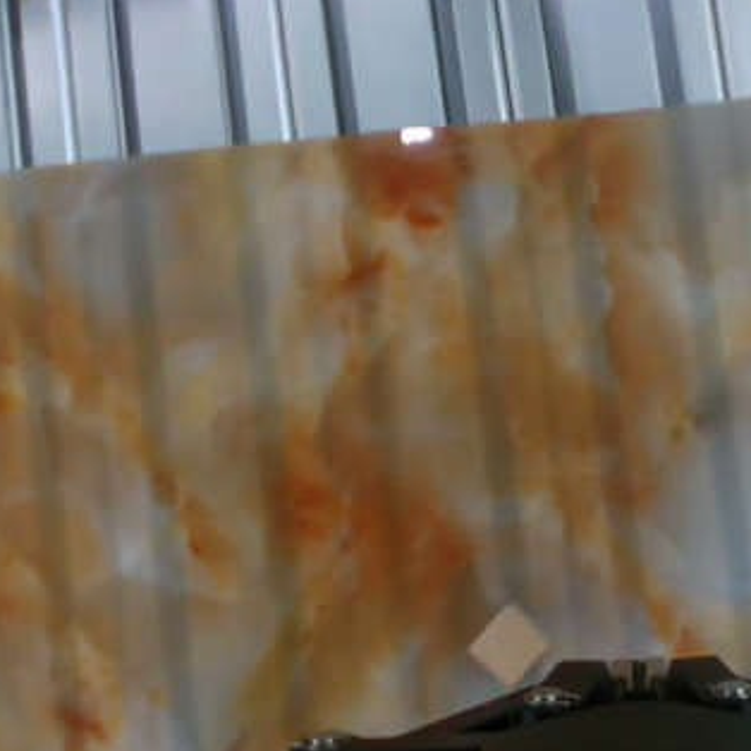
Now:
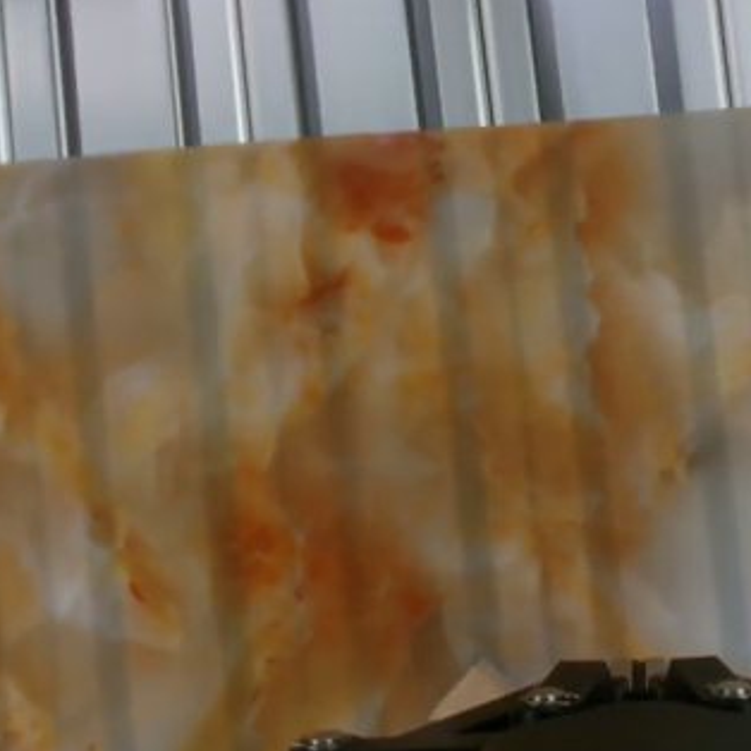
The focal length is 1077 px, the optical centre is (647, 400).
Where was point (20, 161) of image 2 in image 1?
[85, 161]
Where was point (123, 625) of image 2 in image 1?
[183, 579]
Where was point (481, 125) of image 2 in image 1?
[502, 120]
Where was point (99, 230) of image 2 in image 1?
[158, 223]
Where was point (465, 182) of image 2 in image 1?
[488, 173]
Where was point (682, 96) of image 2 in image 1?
[683, 90]
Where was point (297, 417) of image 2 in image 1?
[340, 387]
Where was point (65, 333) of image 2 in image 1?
[129, 316]
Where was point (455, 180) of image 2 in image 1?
[479, 171]
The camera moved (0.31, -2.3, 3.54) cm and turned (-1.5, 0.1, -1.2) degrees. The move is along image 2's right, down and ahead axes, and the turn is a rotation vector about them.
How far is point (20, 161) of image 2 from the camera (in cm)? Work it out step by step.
In image 1: (85, 161)
Lens distortion: small
Without the rotation = (85, 161) rotated by (1.5, -0.1, 1.2) degrees = (84, 119)
Disparity in x = 84 - 20 = 64 px
Pixels from centre = 84 - 647 = -563 px
Depth = (focal length * move right - pixels from centre * move ahead) / disparity = (1077 * 0.31 - (-563) * 3.54) / 64 = (333.87 - (-1993.02)) / 64 = 2326.89 / 64 = 36.4 cm
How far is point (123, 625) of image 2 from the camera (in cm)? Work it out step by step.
In image 1: (183, 579)
Lens distortion: small
Without the rotation = (183, 579) rotated by (1.5, -0.1, 1.2) degrees = (179, 541)
Disparity in y = 541 - 625 = -84 px
Pixels from centre = 541 - 400 = 141 px
Depth = (focal length * move down - pixels from centre * move ahead) / disparity = (1077 * (-2.3) - 141 * 3.54) / (-84) = (-2477.1 - 499.14) / (-84) = -2976.24 / (-84) = 35.4 cm
